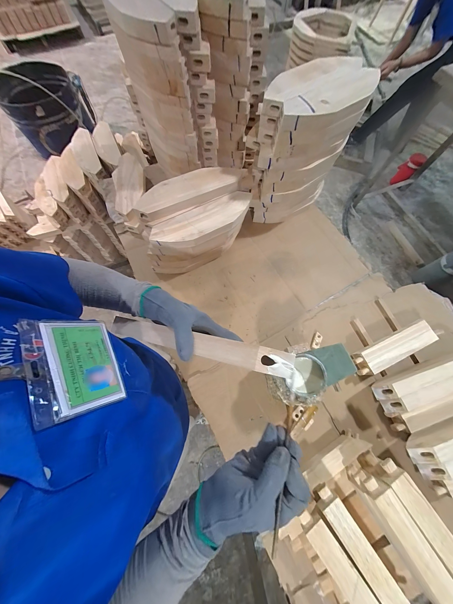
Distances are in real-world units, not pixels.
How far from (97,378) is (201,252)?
496mm

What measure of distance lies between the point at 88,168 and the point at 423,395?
1.477 m

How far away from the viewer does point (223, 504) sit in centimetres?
22.7

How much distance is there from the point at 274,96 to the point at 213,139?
25.3cm

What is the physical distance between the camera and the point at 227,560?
0.994 metres

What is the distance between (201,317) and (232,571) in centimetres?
143.6

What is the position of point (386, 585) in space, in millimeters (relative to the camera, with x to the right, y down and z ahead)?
(297, 525, 380)

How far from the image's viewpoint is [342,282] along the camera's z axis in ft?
2.315

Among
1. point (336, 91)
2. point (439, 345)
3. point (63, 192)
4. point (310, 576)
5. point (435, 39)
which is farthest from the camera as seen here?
point (435, 39)

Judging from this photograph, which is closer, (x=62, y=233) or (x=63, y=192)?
(x=63, y=192)

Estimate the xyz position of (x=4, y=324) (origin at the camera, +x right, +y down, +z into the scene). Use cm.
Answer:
(-19.9, 2.0, 18.3)

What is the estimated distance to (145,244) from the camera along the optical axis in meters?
0.740

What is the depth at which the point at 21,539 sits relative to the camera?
140 millimetres

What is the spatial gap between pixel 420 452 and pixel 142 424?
0.599 m

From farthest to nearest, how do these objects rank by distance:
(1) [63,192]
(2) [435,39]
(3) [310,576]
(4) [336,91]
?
1. (2) [435,39]
2. (1) [63,192]
3. (4) [336,91]
4. (3) [310,576]

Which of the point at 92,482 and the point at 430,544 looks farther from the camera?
the point at 430,544

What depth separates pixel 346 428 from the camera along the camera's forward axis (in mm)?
544

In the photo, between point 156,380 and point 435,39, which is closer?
point 156,380

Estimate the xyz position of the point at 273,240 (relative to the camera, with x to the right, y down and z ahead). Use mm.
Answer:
(174, -227, 752)

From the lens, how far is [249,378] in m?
0.581

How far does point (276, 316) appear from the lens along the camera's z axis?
0.646 meters

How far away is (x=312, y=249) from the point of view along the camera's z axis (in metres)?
0.728

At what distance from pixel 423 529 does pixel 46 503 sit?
614mm
